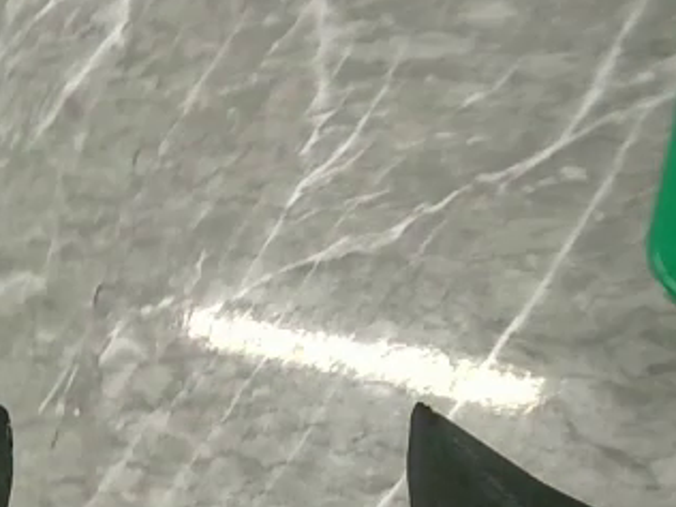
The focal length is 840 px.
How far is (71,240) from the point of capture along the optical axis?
1.308 ft

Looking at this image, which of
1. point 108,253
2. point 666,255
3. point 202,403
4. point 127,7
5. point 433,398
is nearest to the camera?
point 666,255

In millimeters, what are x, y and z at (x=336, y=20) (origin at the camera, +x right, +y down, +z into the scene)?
(-2, -99, 371)

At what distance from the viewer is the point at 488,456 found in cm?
11.9

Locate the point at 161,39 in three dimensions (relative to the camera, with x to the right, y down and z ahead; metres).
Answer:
(-0.086, -0.103, 0.410)

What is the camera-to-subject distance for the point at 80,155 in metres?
0.412

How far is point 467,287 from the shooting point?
315 millimetres

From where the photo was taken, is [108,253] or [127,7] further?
[127,7]

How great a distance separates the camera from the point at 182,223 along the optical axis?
374mm

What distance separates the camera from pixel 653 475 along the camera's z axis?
0.895 feet

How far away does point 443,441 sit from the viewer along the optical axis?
127 mm

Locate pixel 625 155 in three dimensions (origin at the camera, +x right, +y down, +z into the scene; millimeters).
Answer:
(98, -33, 306)

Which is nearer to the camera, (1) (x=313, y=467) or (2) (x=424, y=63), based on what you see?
(1) (x=313, y=467)

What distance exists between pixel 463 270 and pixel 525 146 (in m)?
0.051

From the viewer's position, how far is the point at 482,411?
299mm

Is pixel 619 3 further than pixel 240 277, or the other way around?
pixel 240 277

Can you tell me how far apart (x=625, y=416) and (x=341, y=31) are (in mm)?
194

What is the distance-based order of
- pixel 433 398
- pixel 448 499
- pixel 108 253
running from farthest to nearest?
1. pixel 108 253
2. pixel 433 398
3. pixel 448 499

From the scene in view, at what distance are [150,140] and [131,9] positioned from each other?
0.250 feet

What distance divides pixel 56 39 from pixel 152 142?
0.099 meters

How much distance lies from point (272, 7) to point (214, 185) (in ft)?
0.279

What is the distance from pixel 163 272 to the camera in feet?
1.218
